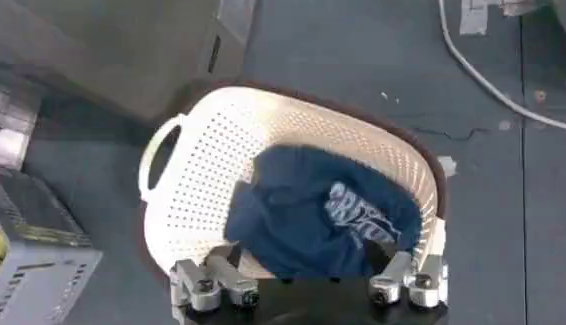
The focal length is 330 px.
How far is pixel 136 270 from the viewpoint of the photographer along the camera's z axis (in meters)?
0.55

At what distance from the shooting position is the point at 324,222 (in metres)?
0.40

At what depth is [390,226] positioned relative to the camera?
0.37 m

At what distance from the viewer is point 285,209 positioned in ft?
1.39

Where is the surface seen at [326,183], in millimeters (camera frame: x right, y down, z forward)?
(54, 26, 409)

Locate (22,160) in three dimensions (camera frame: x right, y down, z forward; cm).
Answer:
(-58.4, -0.4, 74.4)

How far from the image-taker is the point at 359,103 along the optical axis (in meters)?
0.44

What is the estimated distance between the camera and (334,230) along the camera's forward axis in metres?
0.40

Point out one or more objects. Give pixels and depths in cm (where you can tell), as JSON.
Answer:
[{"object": "blue garment", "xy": [311, 219], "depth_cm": 40.9}, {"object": "white basket", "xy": [201, 185]}]

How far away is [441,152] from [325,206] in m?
0.15

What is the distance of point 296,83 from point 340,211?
20.5 cm

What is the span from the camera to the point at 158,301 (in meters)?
0.52

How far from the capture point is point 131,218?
57.8cm
